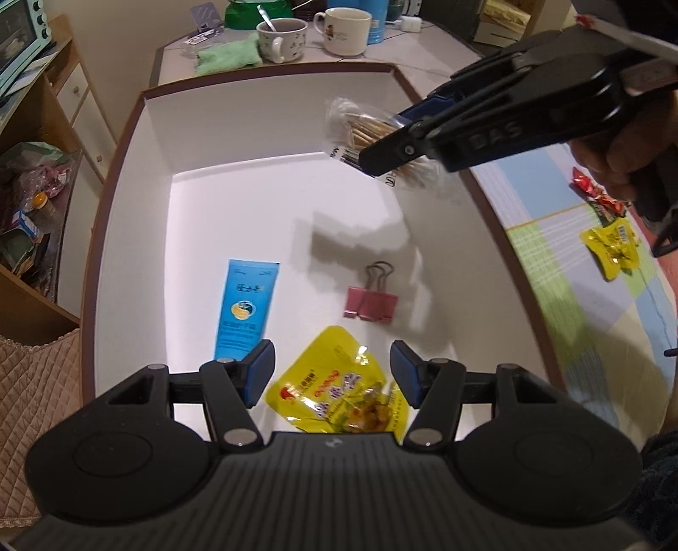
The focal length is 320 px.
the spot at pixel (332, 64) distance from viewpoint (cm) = 25.3
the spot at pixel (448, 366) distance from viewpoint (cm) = 9.5
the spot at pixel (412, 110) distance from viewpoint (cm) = 21.0
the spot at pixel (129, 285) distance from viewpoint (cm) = 19.0
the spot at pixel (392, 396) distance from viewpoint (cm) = 22.3
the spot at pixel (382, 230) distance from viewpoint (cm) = 30.8
